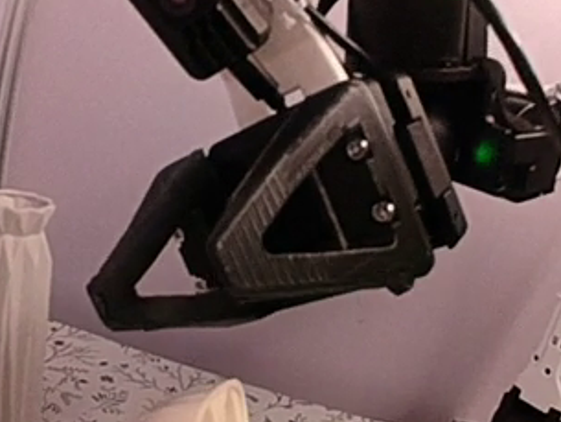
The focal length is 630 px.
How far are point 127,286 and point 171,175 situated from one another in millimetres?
49

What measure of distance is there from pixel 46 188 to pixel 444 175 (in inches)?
30.41

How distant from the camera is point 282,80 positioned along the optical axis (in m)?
0.231

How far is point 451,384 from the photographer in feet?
2.563

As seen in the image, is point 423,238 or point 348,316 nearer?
point 423,238

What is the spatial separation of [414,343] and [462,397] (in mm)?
101

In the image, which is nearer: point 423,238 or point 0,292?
point 423,238

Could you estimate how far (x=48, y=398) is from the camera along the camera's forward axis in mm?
637

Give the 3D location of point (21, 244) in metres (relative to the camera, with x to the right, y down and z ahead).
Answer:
(-0.207, 0.024, 0.473)

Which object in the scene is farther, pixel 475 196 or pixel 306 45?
pixel 475 196

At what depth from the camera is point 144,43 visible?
0.817 metres

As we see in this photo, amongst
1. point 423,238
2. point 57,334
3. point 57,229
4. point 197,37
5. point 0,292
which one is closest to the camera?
point 423,238

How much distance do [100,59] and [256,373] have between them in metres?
0.481

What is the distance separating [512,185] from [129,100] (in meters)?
0.635

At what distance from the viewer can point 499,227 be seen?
0.741 m

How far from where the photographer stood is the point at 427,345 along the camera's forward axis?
0.781 meters

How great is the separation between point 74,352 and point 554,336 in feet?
1.856

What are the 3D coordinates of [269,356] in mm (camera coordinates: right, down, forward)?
(-16, 194, 825)

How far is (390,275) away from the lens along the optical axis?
7.35 inches

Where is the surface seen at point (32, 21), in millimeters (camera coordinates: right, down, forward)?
(-366, -282, 852)

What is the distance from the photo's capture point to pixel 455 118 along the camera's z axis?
0.294 m

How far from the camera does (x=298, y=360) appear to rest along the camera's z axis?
818mm

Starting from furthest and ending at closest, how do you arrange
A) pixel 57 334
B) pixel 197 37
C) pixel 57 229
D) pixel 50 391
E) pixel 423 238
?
1. pixel 57 229
2. pixel 57 334
3. pixel 50 391
4. pixel 197 37
5. pixel 423 238
